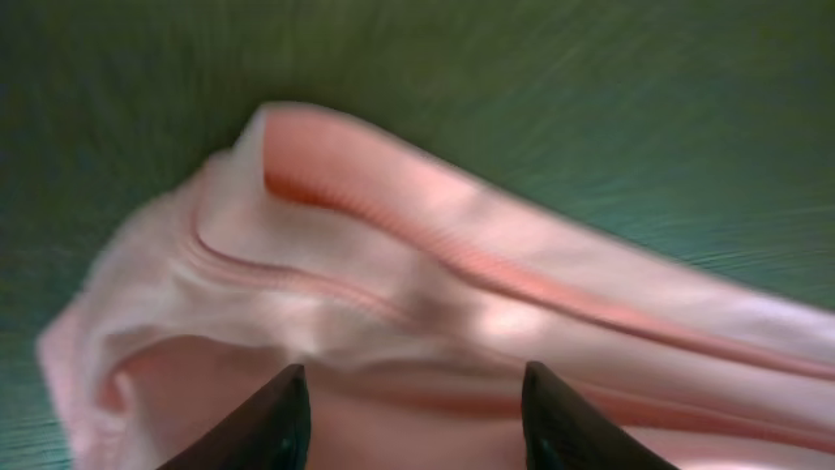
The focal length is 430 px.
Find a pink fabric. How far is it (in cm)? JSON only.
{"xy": [332, 256], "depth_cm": 9.2}
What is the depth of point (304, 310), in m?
0.093
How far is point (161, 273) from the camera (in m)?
0.089
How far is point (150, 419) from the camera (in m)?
0.093
